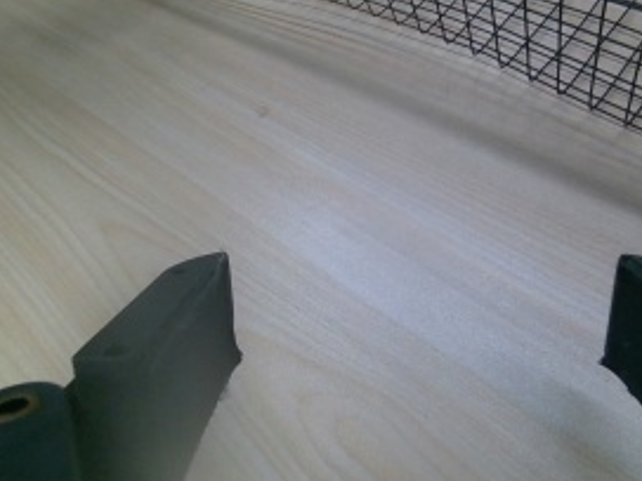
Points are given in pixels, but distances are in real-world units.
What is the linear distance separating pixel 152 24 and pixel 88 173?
9.9cm

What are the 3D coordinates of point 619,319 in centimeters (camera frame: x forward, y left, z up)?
(9.1, -5.6, -1.5)

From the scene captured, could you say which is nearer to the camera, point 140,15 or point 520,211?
point 520,211

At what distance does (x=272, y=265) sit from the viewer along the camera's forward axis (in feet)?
0.61

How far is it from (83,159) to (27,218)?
3.6cm

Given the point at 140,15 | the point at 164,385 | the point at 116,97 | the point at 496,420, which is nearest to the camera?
the point at 164,385

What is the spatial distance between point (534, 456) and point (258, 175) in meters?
0.14

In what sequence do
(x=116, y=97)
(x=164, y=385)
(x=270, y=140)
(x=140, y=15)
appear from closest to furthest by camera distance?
(x=164, y=385), (x=270, y=140), (x=116, y=97), (x=140, y=15)

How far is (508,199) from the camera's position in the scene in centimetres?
16.4

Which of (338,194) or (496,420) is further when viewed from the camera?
(338,194)

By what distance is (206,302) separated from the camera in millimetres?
88

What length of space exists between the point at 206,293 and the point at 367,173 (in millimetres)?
114

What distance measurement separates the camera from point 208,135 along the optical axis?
0.23 m

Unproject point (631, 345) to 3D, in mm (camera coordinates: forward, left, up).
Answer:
(87, -56, -19)

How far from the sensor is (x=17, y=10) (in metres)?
0.36

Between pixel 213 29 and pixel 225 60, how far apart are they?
2.8 centimetres

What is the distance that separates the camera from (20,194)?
0.26 meters

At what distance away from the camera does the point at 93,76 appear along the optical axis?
0.29 m

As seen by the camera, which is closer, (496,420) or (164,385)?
(164,385)

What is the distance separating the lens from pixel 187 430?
0.08m

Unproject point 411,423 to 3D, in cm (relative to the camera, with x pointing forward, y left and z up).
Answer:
(14.2, -2.6, -5.2)

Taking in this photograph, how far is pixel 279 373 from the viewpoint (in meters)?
0.16

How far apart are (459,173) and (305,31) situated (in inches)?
4.48
